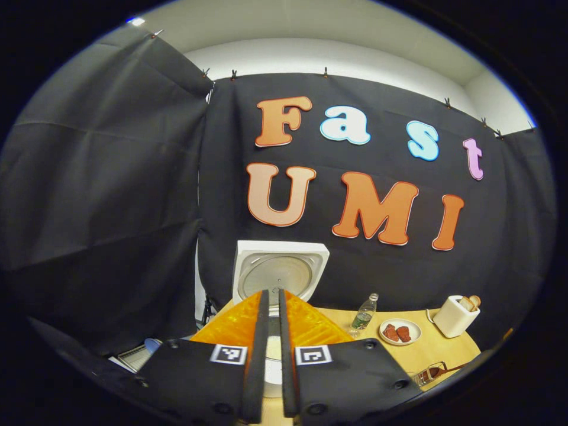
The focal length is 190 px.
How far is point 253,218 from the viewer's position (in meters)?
0.934

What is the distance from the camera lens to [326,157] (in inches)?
31.92

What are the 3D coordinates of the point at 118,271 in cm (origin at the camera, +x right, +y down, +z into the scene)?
(-59.7, 24.5, 45.5)

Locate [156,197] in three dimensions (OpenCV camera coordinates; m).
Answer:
(-0.529, -0.075, 0.658)

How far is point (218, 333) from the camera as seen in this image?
7.4cm

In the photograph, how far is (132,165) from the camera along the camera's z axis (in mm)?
515

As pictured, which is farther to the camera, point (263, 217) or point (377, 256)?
point (263, 217)

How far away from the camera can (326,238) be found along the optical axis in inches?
32.18

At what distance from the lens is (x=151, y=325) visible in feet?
2.002

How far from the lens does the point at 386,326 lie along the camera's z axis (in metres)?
0.577

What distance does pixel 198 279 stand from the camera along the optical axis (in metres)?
1.037

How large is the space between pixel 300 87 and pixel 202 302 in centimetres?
163.5

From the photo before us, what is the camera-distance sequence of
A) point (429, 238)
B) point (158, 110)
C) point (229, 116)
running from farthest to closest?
1. point (229, 116)
2. point (429, 238)
3. point (158, 110)

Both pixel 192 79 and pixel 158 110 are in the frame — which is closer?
pixel 158 110

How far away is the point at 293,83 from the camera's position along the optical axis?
2.768ft

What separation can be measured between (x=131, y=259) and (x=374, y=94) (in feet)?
4.657

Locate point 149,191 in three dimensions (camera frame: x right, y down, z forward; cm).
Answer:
(-53.7, -9.8, 61.9)

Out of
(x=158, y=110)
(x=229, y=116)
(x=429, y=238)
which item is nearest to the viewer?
(x=158, y=110)

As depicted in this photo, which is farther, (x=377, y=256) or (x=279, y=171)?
(x=279, y=171)

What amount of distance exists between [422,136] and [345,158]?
45.2cm

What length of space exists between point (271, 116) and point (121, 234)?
3.061 feet

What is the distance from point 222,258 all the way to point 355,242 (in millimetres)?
717

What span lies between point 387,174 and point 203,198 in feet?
3.085
